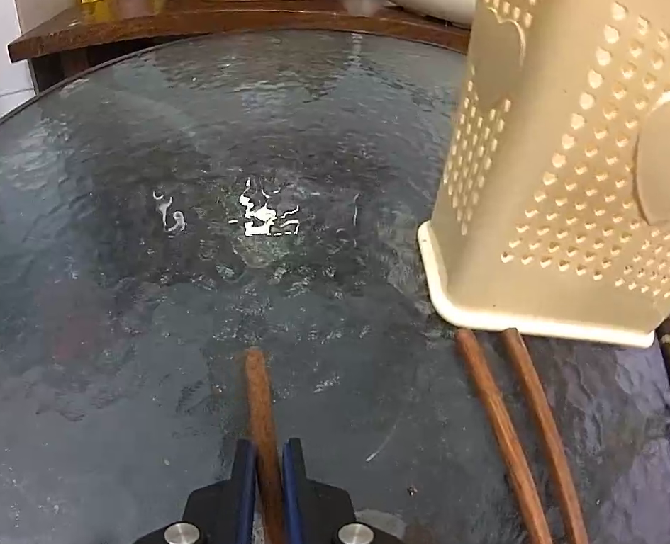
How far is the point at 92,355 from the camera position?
0.461 ft

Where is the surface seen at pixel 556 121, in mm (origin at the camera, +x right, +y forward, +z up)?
(63, 106, 44)

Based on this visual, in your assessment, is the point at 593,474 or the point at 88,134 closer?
the point at 593,474

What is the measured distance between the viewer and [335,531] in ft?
0.231

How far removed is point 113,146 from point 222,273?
14.1cm

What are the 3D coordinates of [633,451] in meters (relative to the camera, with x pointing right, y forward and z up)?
(0.133, 0.144, -0.069)

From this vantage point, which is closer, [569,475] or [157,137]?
[569,475]

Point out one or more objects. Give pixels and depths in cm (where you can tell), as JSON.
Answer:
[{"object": "single brown wooden chopstick", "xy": [260, 401], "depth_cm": 13.5}, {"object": "round glass table", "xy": [74, 260]}, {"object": "cream perforated utensil holder", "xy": [599, 168], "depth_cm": 11.6}]

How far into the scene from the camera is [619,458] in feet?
0.462

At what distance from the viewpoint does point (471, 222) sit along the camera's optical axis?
15.0 centimetres

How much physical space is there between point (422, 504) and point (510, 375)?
6.6 cm

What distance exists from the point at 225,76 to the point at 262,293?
0.251m

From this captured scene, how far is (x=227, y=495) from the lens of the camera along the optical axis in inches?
3.23

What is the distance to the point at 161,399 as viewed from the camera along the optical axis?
0.133m

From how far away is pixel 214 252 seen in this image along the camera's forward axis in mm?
185

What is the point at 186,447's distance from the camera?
12.3 centimetres

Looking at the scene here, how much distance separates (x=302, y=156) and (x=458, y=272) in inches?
5.04
